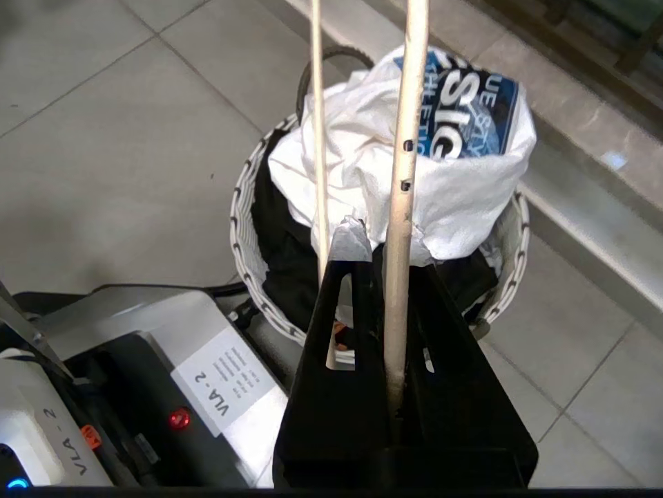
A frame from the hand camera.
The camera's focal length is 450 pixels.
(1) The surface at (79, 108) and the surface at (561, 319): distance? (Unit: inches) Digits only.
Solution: 44.1
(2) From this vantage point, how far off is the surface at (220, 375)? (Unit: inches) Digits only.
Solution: 22.5
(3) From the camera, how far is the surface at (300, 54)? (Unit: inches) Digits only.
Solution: 41.9
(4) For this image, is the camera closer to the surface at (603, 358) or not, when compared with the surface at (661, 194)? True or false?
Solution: False.
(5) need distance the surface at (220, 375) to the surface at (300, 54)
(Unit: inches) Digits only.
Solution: 31.3
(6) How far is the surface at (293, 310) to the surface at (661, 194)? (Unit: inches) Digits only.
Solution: 21.6
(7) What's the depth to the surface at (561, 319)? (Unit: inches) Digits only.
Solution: 33.4
